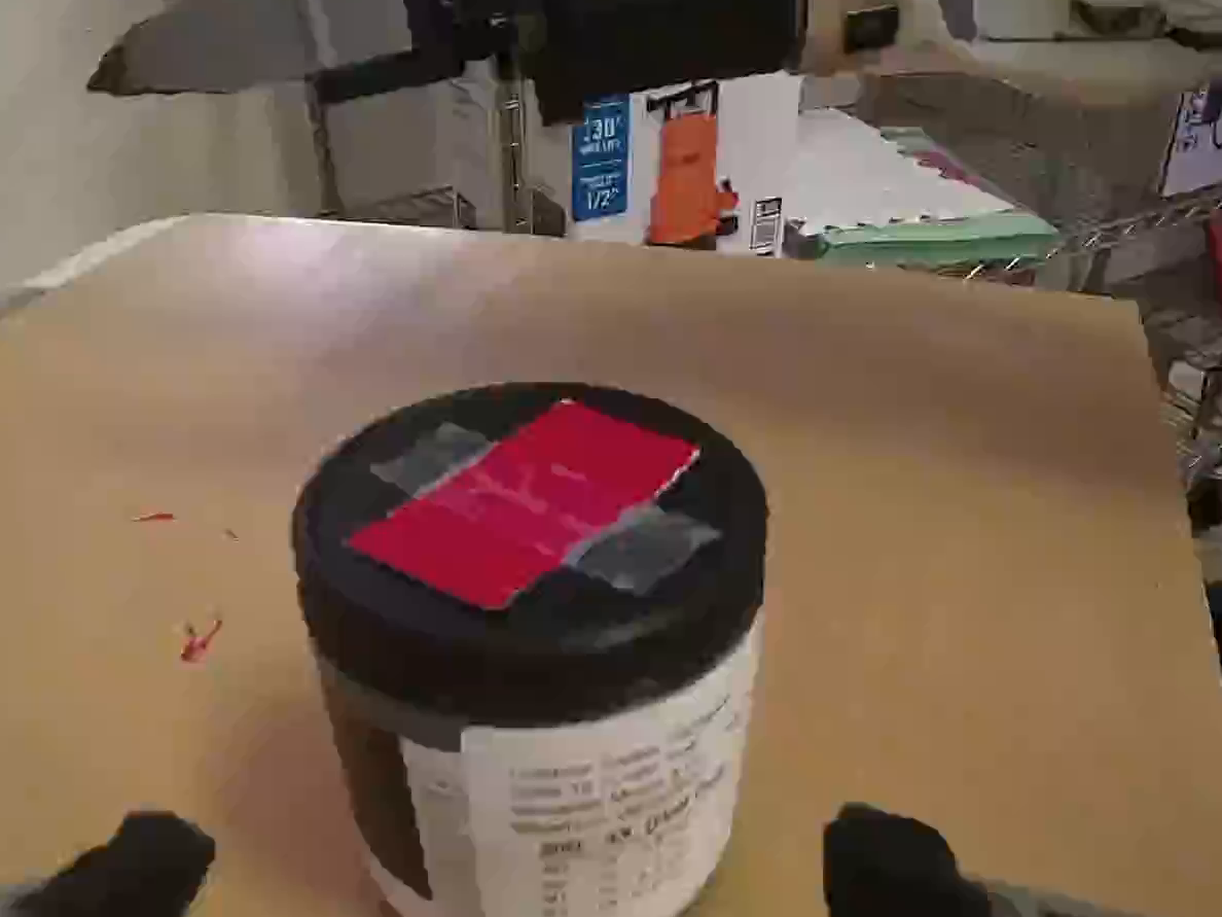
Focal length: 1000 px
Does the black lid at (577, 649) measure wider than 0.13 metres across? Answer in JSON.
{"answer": false}

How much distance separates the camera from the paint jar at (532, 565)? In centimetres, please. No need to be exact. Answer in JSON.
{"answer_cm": 13}

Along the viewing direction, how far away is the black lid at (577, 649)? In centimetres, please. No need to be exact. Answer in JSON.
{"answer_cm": 12}

